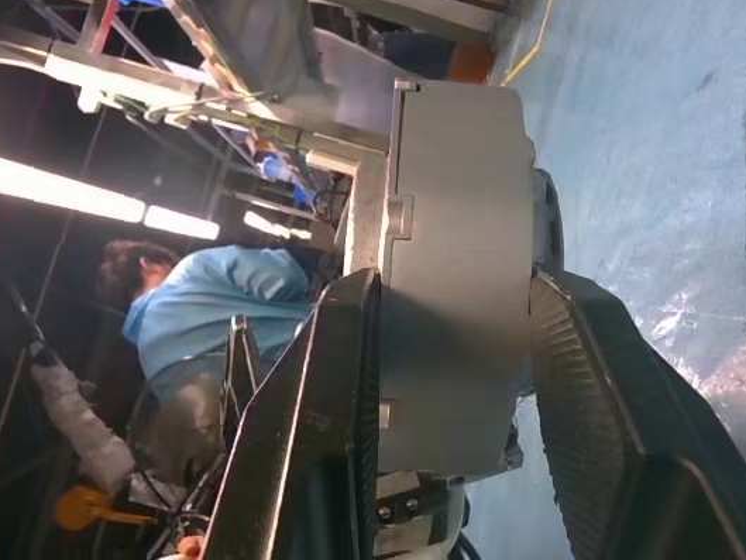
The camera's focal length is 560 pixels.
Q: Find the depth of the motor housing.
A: I'd estimate 9.4 centimetres.
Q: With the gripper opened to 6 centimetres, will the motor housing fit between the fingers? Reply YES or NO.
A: YES
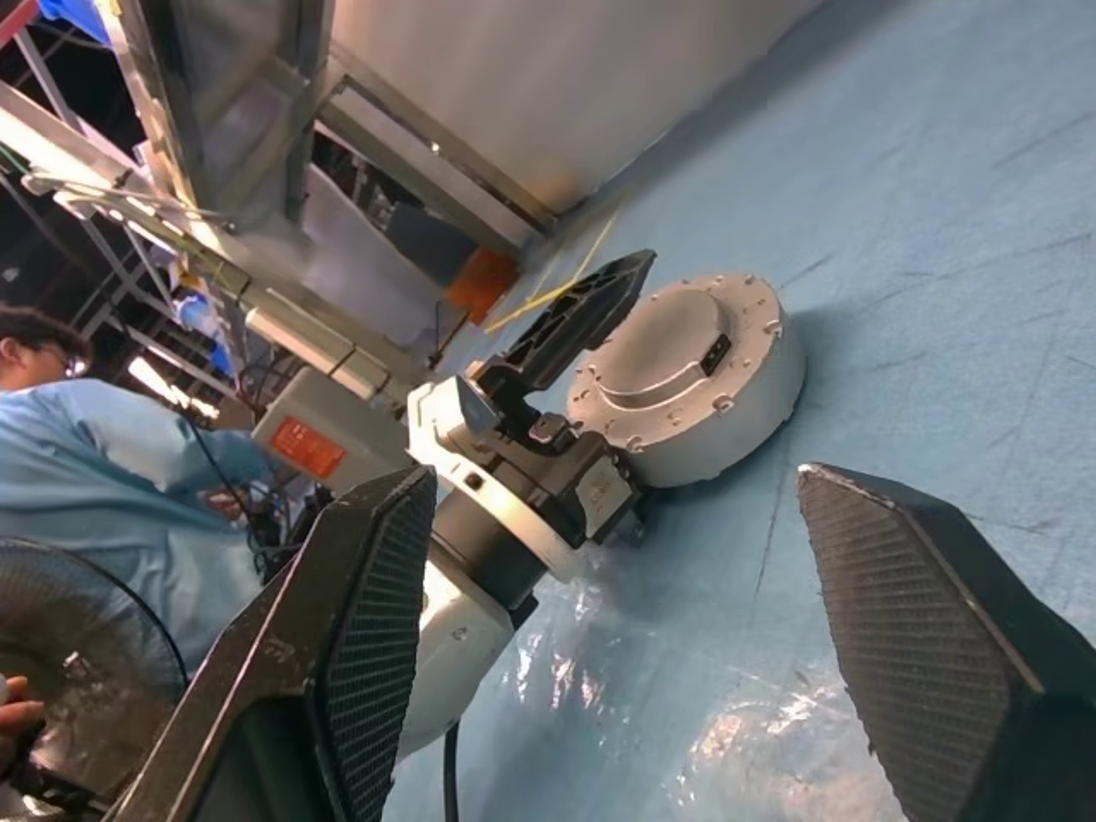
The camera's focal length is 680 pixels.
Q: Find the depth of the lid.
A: I'd estimate 26.9 centimetres.
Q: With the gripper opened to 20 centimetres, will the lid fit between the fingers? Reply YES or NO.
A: YES
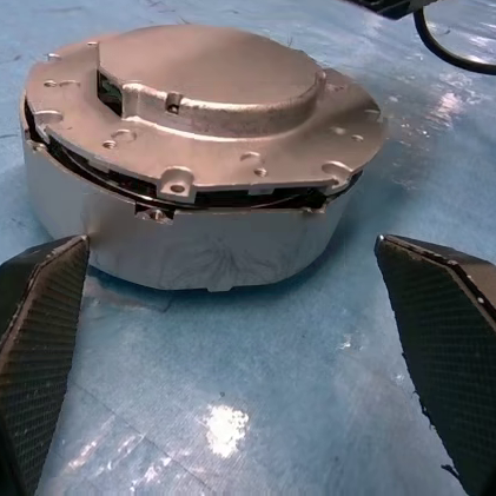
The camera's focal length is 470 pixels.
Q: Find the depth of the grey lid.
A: I'd estimate 10.4 centimetres.
